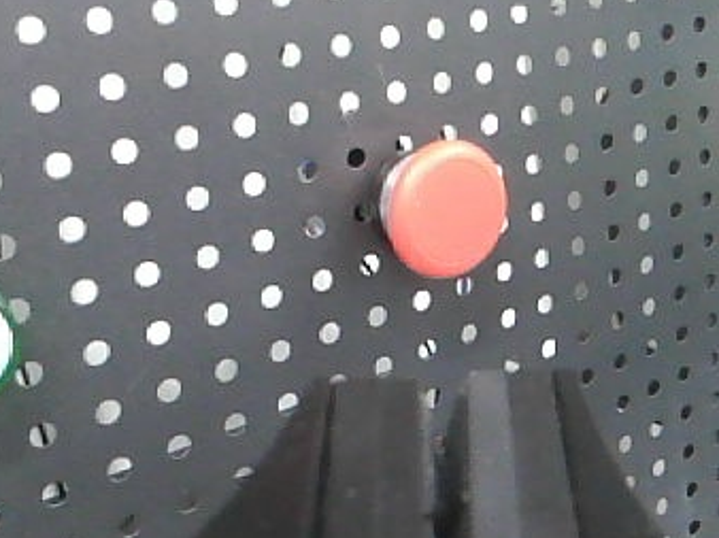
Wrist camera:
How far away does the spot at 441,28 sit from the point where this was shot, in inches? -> Looks like 11.8 inches.
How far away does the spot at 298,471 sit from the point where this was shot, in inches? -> Looks like 3.7 inches.
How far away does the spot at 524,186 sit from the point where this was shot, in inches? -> Looks like 12.8 inches.
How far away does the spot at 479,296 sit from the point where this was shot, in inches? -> Looks like 12.8 inches.
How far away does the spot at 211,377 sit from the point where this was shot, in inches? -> Looks like 11.2 inches.
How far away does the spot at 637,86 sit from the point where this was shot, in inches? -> Looks like 13.6 inches.
